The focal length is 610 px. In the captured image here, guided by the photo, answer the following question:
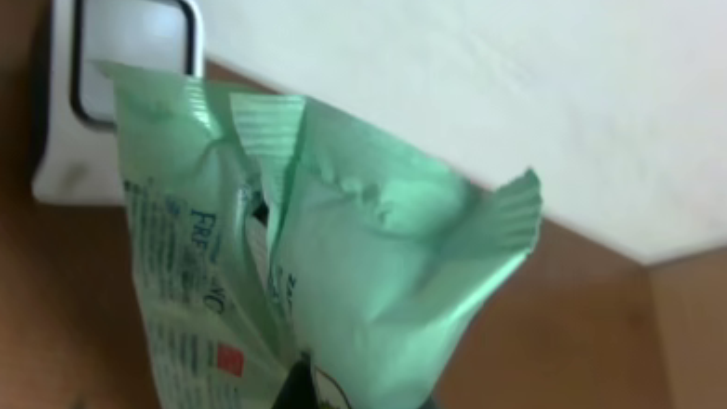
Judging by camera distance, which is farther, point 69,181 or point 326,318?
point 69,181

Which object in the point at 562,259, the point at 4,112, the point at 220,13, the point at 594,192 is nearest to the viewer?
the point at 4,112

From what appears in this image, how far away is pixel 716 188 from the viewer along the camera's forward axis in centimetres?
65.7

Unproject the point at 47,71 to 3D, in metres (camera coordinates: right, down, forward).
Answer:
(-0.168, -0.071, 0.313)

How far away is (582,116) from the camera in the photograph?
1.776ft

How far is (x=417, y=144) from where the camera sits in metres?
0.589

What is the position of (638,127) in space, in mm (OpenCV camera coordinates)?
(251, -71, 555)

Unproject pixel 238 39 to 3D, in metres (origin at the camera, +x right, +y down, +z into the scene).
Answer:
(-0.095, -0.125, 0.454)

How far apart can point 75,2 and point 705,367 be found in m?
0.809

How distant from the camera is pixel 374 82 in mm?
500

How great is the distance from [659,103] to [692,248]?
1.227ft

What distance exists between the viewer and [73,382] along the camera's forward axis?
33.7cm

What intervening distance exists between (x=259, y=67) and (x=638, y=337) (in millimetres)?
614

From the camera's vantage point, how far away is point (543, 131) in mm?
566

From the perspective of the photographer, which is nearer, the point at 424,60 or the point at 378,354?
the point at 378,354

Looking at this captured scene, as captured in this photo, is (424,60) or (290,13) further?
(424,60)

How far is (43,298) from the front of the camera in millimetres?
340

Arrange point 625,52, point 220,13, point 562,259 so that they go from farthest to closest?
point 562,259, point 625,52, point 220,13

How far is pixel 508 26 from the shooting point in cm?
43.8

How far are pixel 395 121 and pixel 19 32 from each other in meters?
0.309

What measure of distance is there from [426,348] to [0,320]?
31.8cm

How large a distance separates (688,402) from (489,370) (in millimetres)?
369

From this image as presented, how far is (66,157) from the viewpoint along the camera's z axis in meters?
0.318
